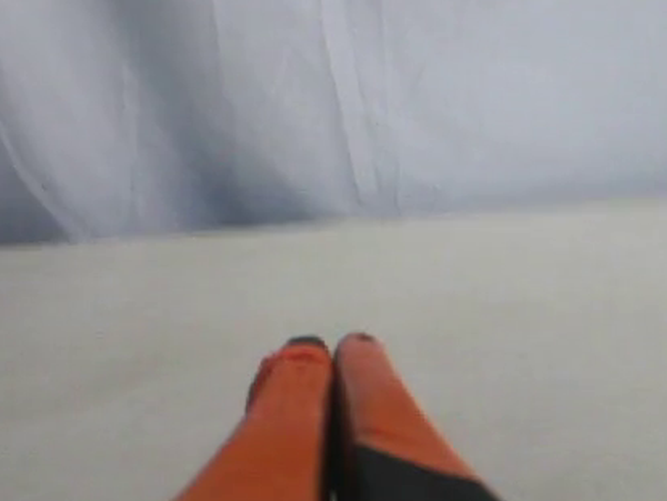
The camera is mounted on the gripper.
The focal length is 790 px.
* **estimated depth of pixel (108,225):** 0.74 meters
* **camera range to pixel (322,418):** 0.09 meters
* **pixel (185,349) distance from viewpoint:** 0.53 meters
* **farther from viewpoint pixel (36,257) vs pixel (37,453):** Pixel (36,257)
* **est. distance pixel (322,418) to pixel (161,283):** 0.53 meters
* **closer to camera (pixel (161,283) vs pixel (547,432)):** Pixel (547,432)
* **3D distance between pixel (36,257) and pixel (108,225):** 0.10 meters
